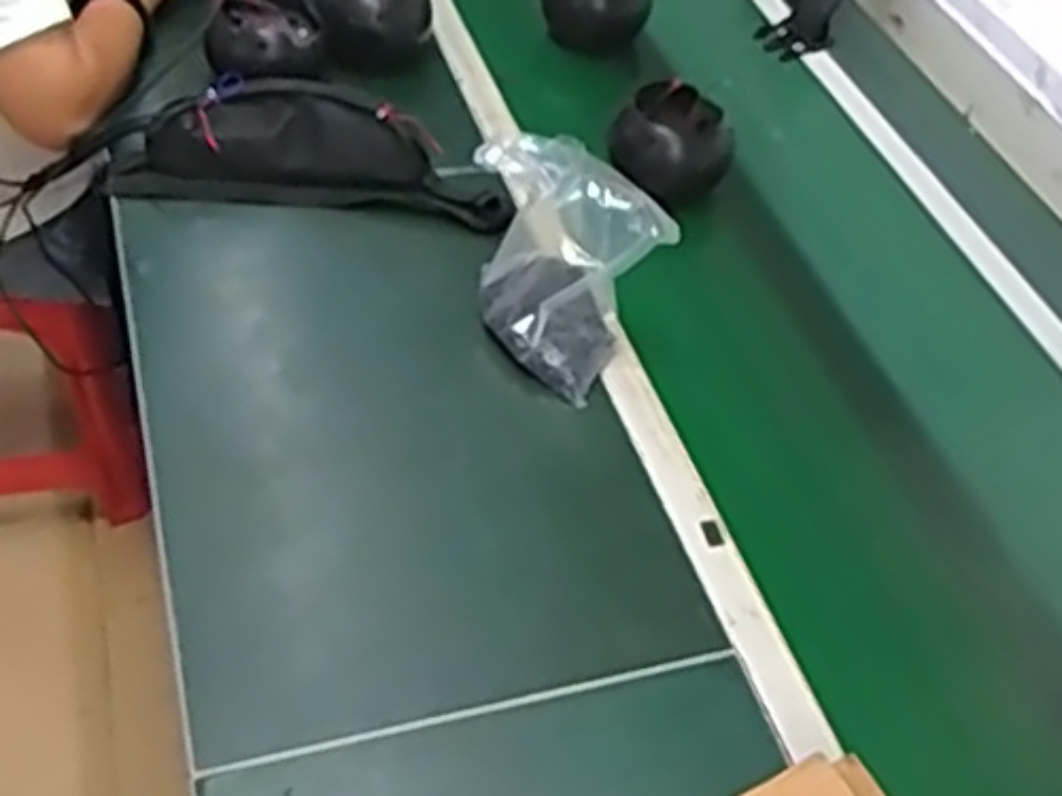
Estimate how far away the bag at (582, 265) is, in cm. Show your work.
Opposite edges: (578, 142), (578, 406)
True size ≈ 23.4 cm
Size in the image = 406 - 142 = 264 px
Focal length ≈ 1250 px
Depth = focal length * true size / size in the image = 1250 * 23.4 / 264 = 110.8 cm
